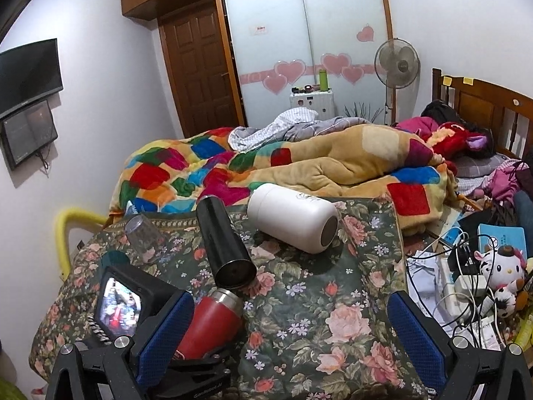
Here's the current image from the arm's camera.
If the arm must stay on the far side of the white bottle at <303, 220> from the red flask, which side of the white bottle at <303, 220> should it be on, right or left? Answer: right
Suppose the white bottle at <303, 220> is centered in the frame; which way should the camera turn to center the red flask instead, right or left? Answer: left
Sorting the white bottle at <303, 220> and the red flask by pixel row counted from the top, smallest first, which ends up first in the list: the white bottle at <303, 220> or the red flask? Answer: the white bottle
